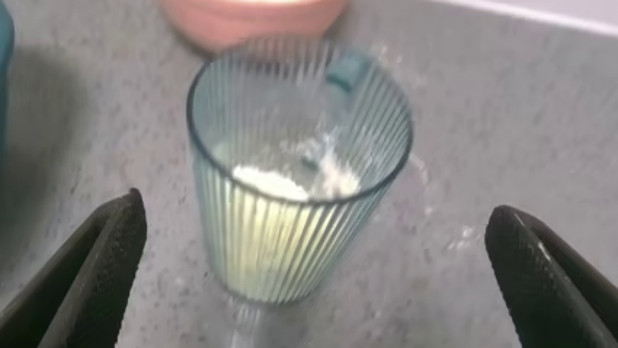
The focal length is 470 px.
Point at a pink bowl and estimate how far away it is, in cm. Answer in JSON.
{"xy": [215, 19], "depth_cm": 26.9}
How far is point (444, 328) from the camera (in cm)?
25.6
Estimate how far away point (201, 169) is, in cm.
16.6
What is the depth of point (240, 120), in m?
0.220
